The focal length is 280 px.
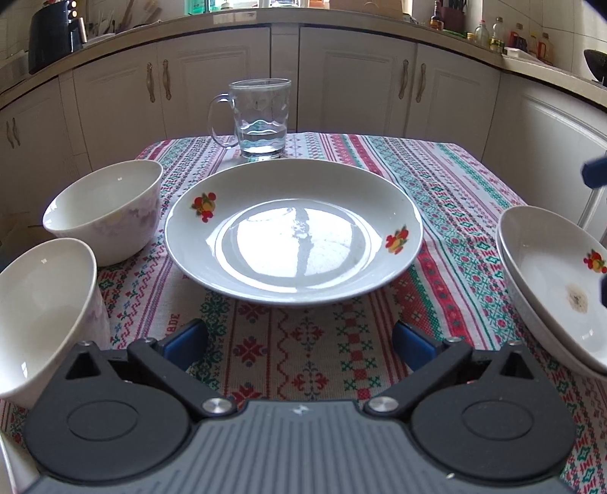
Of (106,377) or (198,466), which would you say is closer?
(198,466)

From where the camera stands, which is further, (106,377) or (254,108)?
(254,108)

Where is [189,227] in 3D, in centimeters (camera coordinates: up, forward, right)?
(2.1, 19.7, -8.3)

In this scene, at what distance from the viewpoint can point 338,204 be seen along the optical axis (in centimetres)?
25.1

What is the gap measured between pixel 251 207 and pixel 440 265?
0.549 feet

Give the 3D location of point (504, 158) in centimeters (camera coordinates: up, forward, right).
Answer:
(36.0, 79.6, 74.5)

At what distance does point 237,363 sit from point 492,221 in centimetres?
27.6

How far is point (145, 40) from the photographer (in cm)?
58.9

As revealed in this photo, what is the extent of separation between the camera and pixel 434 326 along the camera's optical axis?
0.156 m

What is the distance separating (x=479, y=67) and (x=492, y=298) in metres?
1.008

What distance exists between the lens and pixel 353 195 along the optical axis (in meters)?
0.244

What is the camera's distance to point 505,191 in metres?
0.308

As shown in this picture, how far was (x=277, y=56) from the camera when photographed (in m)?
0.707

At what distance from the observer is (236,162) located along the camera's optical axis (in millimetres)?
336

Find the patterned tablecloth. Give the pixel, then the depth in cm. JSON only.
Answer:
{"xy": [448, 213], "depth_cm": 25.7}

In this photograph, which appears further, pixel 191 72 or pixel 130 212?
pixel 191 72

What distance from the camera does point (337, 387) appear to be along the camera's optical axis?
13.0cm

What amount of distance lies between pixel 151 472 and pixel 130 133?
3.557 ft
